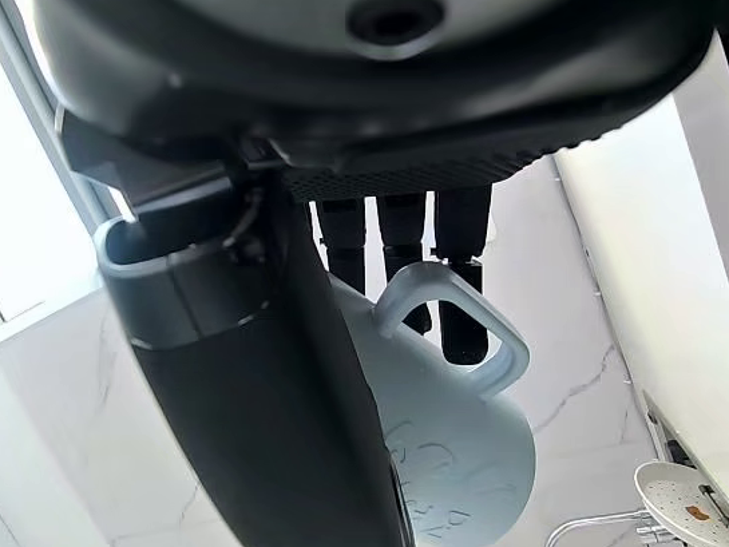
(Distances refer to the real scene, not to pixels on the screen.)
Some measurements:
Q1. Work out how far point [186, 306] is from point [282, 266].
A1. Best guess: 1.6 cm.

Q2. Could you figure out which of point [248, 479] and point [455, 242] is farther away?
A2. Point [455, 242], I'd say.

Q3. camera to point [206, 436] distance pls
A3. Estimated at 6.9 cm.

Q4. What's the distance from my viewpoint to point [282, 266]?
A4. Roughly 6.4 cm from the viewpoint.

